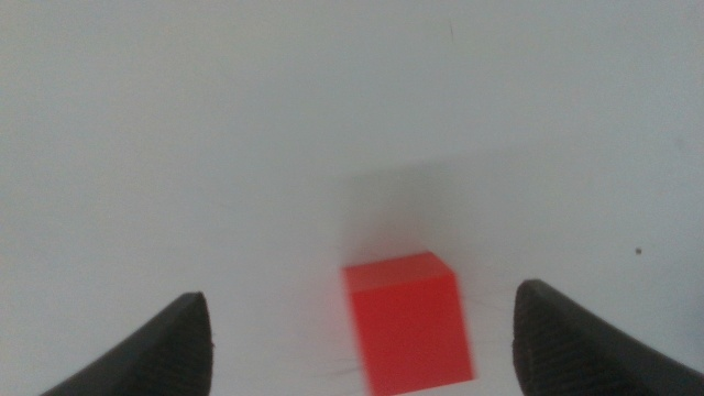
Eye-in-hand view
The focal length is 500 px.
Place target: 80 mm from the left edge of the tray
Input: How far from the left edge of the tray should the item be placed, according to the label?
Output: It should be placed 80 mm from the left edge.
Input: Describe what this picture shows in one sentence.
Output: A red block sits on a pale, plain surface between two dark gripper fingers.
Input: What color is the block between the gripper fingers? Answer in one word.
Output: Red
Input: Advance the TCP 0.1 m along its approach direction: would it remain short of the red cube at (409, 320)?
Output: No
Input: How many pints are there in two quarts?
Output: Four pints
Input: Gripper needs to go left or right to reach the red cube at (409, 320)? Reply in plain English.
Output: Hmm, right.
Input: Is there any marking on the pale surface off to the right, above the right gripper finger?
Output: Yes, there is a small dark speck on the surface there.
